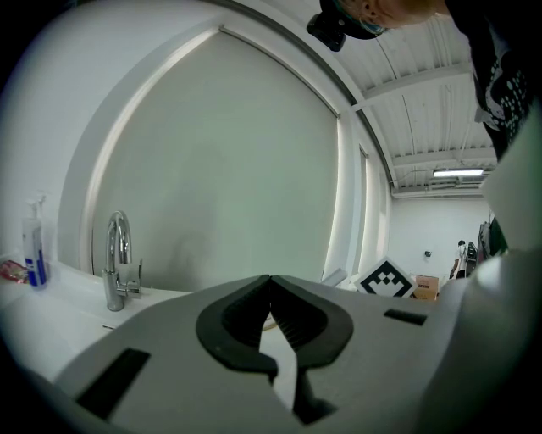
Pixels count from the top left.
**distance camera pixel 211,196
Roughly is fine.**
Roughly 21in.

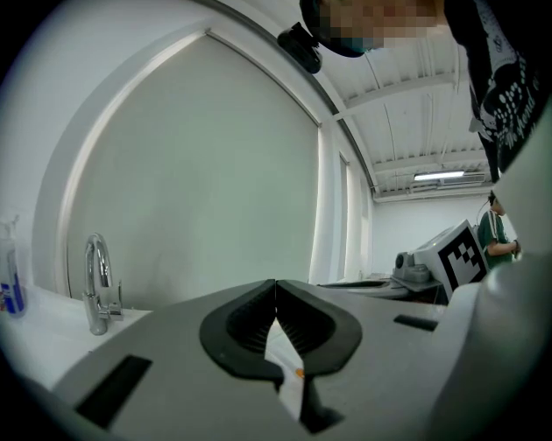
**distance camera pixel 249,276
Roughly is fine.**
Roughly 28in.

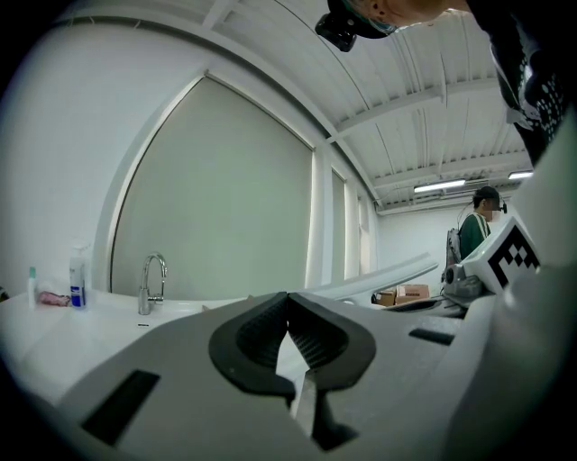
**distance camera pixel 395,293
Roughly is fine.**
Roughly 72in.

